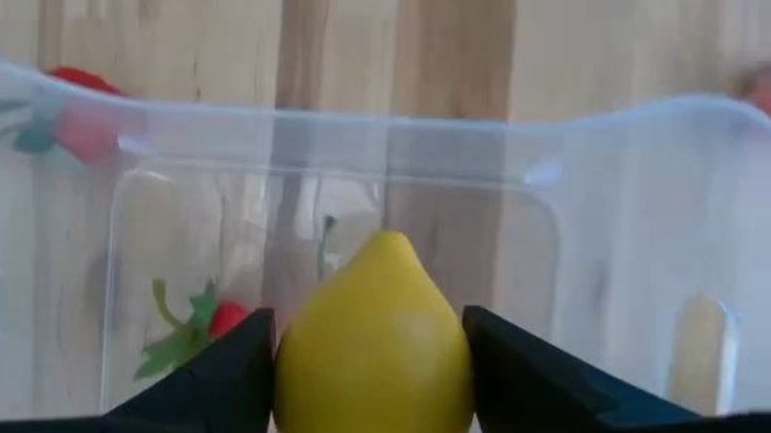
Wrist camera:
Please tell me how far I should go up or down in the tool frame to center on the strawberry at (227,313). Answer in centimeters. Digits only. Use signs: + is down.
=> 2.8
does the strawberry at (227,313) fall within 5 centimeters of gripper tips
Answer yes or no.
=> No.
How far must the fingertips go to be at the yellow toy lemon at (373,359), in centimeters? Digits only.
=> 2.9
